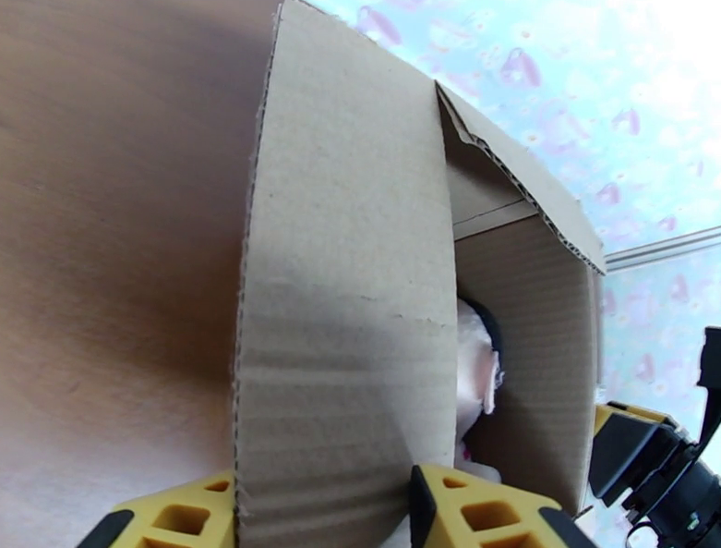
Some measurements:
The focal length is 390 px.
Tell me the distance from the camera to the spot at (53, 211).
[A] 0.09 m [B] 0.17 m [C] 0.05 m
[B]

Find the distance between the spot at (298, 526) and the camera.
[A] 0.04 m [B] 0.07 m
[B]

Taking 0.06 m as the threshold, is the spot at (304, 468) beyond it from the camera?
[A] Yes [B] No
[A]

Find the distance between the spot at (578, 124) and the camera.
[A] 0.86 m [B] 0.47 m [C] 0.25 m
[B]

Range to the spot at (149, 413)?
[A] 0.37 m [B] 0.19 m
[B]

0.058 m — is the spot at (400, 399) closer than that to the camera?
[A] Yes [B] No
[B]

